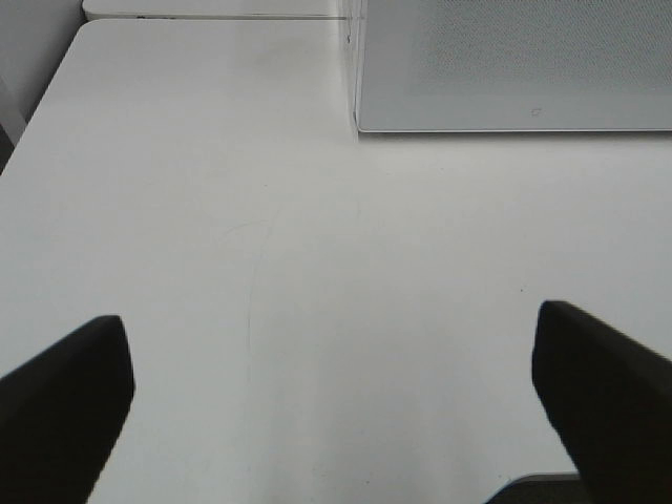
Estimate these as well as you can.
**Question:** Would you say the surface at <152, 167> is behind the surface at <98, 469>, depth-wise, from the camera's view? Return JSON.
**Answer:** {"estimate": true}

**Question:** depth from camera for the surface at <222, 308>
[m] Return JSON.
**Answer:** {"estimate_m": 0.408}

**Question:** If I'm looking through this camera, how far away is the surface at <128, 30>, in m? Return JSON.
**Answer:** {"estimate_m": 0.682}

